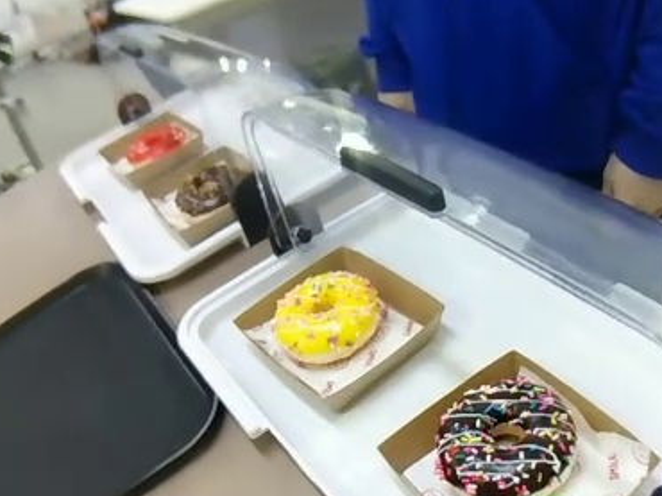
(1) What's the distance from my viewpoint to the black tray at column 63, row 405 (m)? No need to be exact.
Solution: around 0.59m
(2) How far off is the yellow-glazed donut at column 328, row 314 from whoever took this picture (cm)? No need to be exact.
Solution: around 54cm
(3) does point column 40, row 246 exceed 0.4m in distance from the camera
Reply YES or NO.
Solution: YES
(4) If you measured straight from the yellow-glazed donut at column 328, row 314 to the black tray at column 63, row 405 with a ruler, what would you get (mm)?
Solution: around 288mm
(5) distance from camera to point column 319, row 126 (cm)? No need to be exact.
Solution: around 48cm
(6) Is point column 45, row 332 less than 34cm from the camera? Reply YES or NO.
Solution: NO
